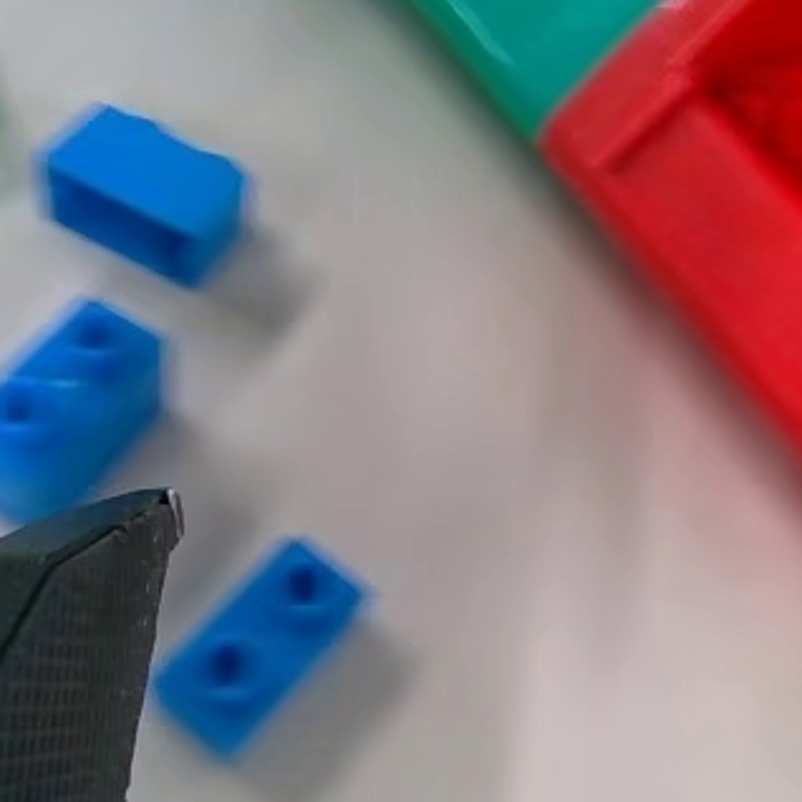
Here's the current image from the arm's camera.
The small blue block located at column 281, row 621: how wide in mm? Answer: 17 millimeters
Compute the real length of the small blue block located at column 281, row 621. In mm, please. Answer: 32 millimeters
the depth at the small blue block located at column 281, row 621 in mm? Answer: 151 millimeters
